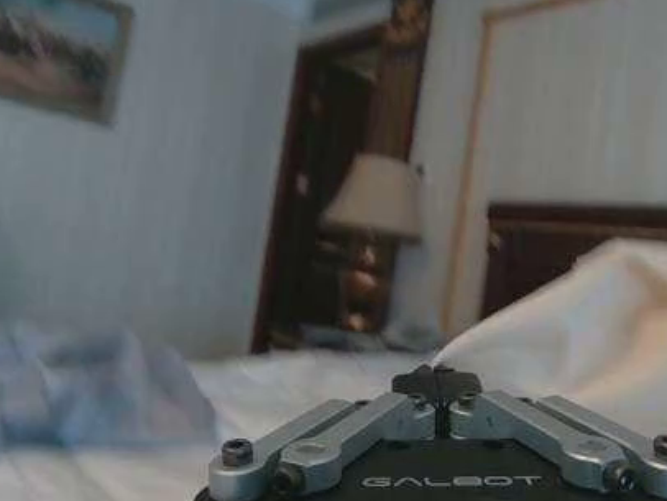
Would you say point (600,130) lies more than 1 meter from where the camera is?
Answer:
Yep.
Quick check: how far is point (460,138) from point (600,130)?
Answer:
0.65 meters.
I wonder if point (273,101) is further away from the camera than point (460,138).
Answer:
Yep.
